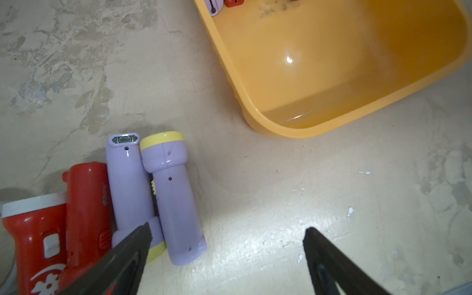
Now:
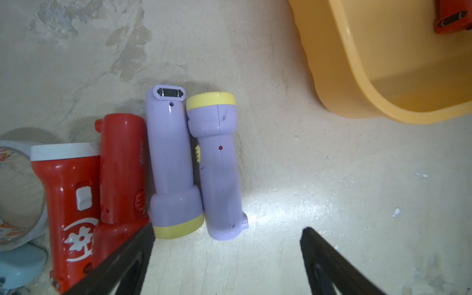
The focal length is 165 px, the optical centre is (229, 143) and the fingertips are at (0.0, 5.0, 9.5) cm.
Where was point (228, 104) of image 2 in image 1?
[173, 140]
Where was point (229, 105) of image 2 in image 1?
[174, 141]
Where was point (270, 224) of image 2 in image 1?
[234, 242]
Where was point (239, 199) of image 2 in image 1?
[195, 223]
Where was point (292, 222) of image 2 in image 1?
[255, 237]
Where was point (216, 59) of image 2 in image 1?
[168, 103]
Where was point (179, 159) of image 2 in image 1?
[137, 194]
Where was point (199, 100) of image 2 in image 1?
[147, 141]
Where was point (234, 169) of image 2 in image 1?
[187, 195]
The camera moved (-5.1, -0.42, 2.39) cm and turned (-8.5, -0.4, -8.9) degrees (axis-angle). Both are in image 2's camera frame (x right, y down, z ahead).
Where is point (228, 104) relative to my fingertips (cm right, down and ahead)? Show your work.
Match in image 1: (173, 140)
Lens distortion: small
Corrected for the turn = (173, 140) rotated by (8.5, 0.4, 8.9) degrees = (176, 107)
Shift in x = 176 - 228 = -52 px
Pixels from centre = 176 - 229 = -53 px
Depth = (focal length * move right - pixels from centre * move ahead) / shift = (165 * (-5.1) - (-53) * 2.39) / (-52) = (-841.5 - (-126.67)) / (-52) = -714.83 / (-52) = 13.7 cm
Right of the camera ≈ 0.0 cm
Down from the camera ≈ -3.1 cm
From the fingertips = (right, down, depth) - fingertips = (0.0, -3.1, 13.7) - (0.0, 5.0, 9.5) = (0.0, -8.1, 4.2) cm
Between the fingers? no
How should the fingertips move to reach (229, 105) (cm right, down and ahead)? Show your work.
Match in image 1: (174, 141)
Lens distortion: small
Corrected for the turn = (174, 141) rotated by (8.5, 0.4, 8.9) degrees = (177, 108)
Shift in x = 177 - 229 = -52 px
Pixels from centre = 177 - 229 = -52 px
Depth = (focal length * move right - pixels from centre * move ahead) / shift = (165 * (-5.1) - (-52) * 2.39) / (-52) = (-841.5 - (-124.28)) / (-52) = -717.22 / (-52) = 13.8 cm
Right of the camera ≈ 0.0 cm
Down from the camera ≈ -3.0 cm
From the fingertips = (right, down, depth) - fingertips = (0.0, -3.0, 13.8) - (0.0, 5.0, 9.5) = (0.0, -8.0, 4.3) cm
Between the fingers? no
